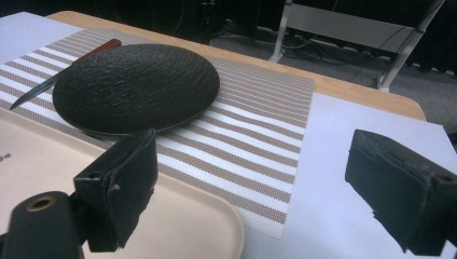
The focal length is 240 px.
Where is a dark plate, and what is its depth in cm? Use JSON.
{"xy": [143, 86], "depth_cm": 32.8}
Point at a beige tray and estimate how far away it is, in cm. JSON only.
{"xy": [189, 228], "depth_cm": 20.0}
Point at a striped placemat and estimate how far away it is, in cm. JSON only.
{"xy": [231, 153], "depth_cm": 26.4}
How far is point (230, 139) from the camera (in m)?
0.279
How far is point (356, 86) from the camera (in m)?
0.428
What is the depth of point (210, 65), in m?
0.353
